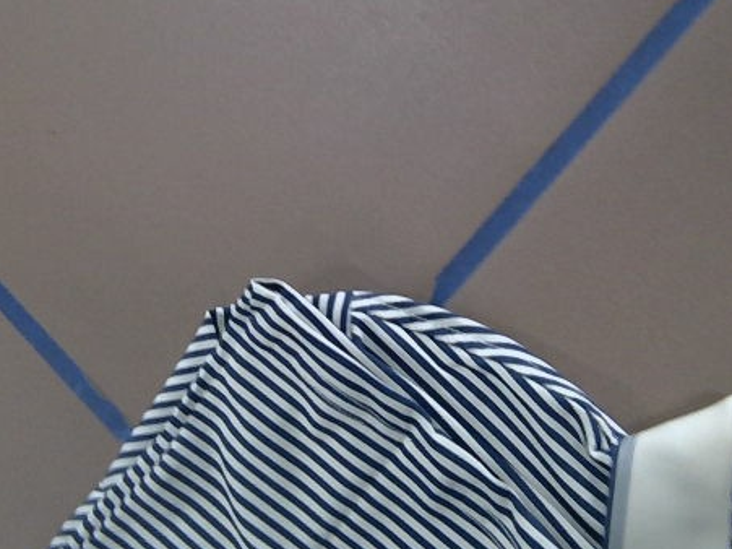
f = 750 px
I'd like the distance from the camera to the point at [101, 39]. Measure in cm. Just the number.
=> 34.6
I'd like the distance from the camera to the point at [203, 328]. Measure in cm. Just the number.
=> 31.0
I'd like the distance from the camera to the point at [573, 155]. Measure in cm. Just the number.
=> 28.5
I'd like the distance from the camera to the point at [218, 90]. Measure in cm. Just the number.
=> 32.7
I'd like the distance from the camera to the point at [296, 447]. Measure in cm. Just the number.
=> 28.8
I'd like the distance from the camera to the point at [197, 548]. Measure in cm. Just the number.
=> 29.9
